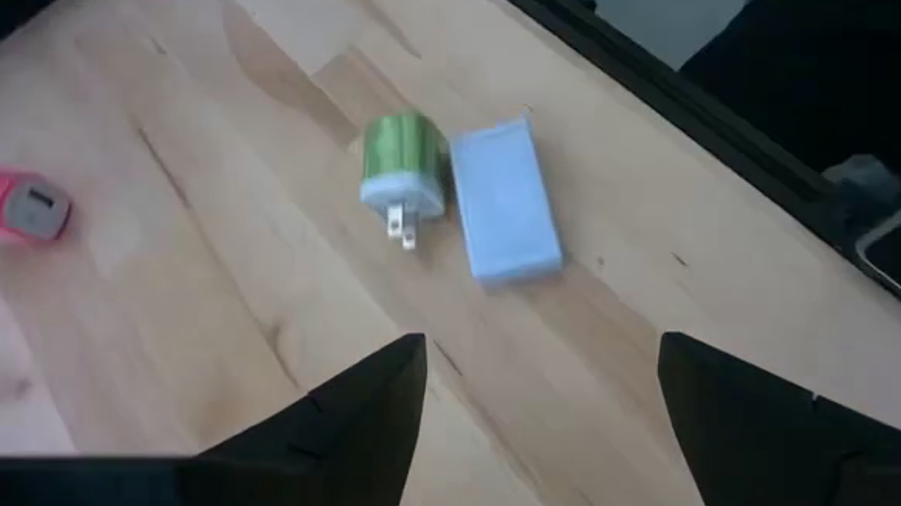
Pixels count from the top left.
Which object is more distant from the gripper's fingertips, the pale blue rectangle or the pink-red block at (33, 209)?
The pink-red block.

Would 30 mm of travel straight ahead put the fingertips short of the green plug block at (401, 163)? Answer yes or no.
Yes.

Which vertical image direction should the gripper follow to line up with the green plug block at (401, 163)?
Up.

